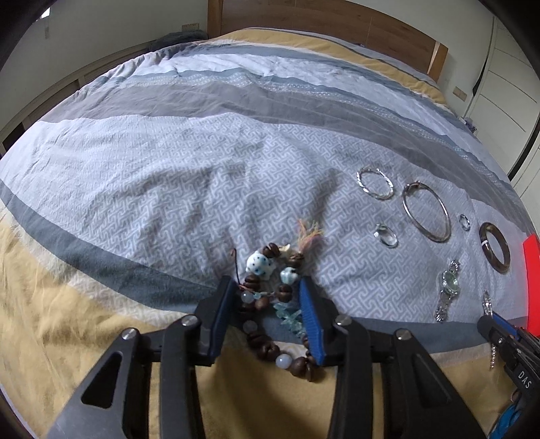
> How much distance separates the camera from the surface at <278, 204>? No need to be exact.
5 inches
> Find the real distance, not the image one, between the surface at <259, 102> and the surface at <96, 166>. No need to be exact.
8 inches
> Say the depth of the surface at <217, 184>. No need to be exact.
6 inches
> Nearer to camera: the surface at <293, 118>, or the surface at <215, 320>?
the surface at <215, 320>
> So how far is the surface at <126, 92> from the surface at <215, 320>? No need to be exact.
18 inches
